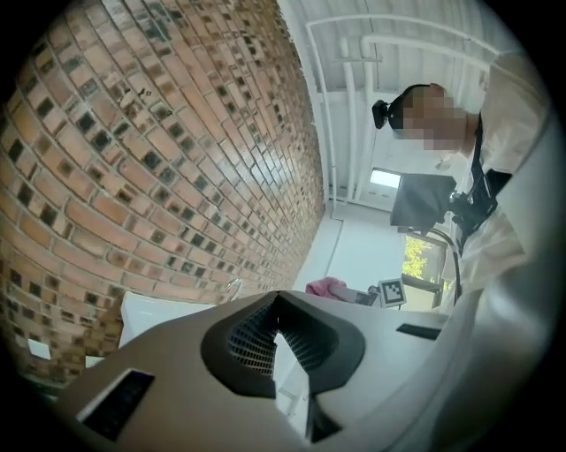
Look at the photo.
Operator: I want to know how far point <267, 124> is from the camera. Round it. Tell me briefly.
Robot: Approximately 62 centimetres.
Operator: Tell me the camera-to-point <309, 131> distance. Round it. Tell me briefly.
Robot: Roughly 104 centimetres.
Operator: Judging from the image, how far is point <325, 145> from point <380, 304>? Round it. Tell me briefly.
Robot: ~156 centimetres
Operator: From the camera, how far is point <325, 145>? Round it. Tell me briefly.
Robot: That's 133 centimetres.
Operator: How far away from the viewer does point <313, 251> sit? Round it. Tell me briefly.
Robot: 202 centimetres.
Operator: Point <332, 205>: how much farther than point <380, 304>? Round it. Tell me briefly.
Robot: That's about 209 centimetres.
